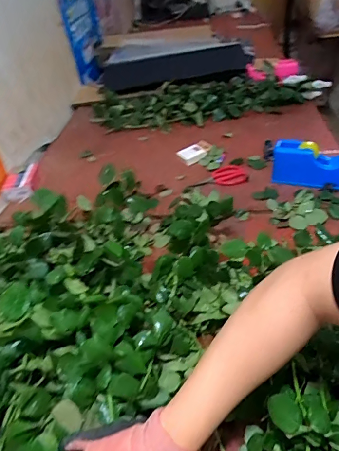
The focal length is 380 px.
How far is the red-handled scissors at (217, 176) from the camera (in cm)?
100.7
